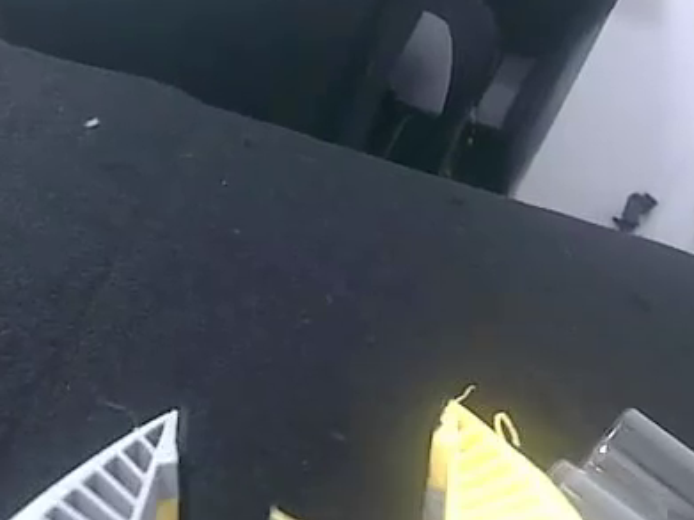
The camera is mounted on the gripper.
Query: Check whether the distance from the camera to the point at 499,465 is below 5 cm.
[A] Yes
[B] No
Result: B
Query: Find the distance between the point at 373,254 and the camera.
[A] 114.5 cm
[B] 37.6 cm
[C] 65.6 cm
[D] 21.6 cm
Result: B
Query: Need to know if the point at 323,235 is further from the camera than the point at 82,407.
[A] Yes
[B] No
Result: A
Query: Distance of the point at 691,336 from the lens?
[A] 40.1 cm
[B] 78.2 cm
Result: A
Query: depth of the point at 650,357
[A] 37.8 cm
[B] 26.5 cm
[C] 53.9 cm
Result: A
